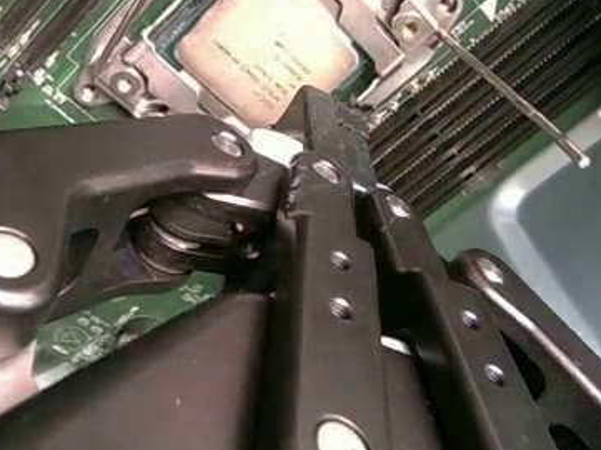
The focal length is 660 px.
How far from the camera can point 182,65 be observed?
186mm

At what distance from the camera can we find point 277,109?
7.73 inches

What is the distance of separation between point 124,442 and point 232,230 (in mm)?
56

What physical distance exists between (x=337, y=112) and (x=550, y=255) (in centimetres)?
8.7

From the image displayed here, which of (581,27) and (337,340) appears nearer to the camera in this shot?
(337,340)

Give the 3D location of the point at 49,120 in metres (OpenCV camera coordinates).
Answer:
(-0.078, -0.032, 0.199)

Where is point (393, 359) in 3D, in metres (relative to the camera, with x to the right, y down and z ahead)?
(0.013, 0.018, 0.094)

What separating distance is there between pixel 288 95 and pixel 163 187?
0.101 m

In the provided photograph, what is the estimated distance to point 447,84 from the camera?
0.658ft

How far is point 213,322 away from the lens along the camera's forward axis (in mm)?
81

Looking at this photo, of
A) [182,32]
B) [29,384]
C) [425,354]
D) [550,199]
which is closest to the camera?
[29,384]

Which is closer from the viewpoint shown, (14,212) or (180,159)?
(14,212)

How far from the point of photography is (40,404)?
6.2 cm

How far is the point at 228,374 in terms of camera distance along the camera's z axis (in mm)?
76

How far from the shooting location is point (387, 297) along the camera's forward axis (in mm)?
110

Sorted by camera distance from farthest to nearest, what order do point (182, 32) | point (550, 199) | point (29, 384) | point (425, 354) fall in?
point (550, 199), point (182, 32), point (425, 354), point (29, 384)

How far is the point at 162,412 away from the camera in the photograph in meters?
0.067

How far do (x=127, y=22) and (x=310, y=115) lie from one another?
0.223ft

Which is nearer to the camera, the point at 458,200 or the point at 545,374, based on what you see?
the point at 545,374

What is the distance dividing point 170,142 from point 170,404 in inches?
1.90

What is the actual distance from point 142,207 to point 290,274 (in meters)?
0.033

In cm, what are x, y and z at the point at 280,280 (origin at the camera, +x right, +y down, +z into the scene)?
(-0.3, 0.8, 9.2)

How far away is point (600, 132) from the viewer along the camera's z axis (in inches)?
8.53
